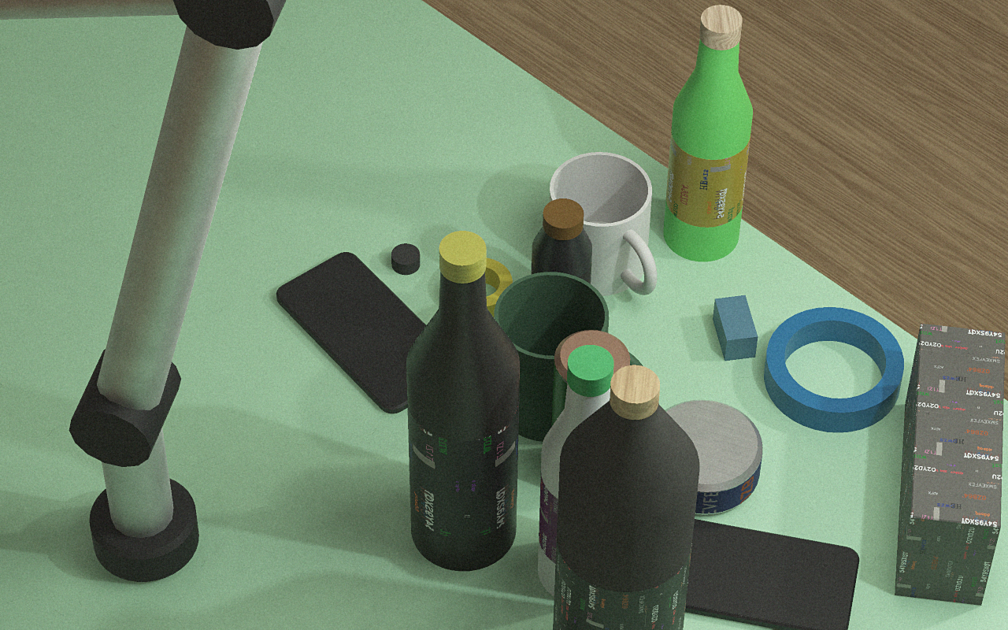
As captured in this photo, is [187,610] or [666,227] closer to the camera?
[187,610]

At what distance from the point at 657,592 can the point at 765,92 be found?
1.547 meters

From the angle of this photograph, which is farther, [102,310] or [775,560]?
[102,310]

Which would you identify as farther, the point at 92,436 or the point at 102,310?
the point at 102,310

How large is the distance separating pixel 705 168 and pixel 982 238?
1.086 meters

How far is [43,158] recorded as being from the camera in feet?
7.204

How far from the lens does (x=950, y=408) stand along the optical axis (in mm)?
1914

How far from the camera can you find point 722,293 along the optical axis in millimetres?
2108

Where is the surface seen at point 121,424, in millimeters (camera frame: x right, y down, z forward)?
(-252, 72, 1793)

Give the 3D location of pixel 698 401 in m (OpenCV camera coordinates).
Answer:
(0.143, 0.063, 1.993)

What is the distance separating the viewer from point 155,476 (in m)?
1.865

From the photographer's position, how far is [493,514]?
1893mm

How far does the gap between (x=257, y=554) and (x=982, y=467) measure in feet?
1.689

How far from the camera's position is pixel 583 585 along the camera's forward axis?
1746mm

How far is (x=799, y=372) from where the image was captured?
6.747 ft

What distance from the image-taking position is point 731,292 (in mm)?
2109

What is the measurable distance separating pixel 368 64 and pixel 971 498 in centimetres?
68.3

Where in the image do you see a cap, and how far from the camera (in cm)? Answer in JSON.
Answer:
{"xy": [405, 259], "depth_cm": 211.1}
